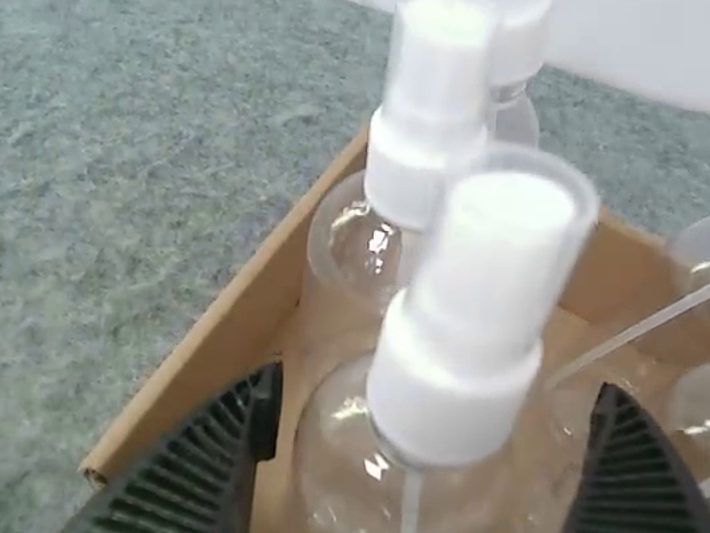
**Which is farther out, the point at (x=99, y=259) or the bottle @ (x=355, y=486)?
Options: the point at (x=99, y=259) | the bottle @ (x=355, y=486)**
the point at (x=99, y=259)

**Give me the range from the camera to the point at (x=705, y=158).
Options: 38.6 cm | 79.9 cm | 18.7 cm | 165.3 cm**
38.6 cm

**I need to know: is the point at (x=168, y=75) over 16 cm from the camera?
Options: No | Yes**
Yes

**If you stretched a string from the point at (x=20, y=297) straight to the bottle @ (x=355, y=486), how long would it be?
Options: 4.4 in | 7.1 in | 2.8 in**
7.1 in

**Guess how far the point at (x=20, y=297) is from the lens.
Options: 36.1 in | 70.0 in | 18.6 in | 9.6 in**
9.6 in

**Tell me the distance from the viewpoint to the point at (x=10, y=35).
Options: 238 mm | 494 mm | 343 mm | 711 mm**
343 mm

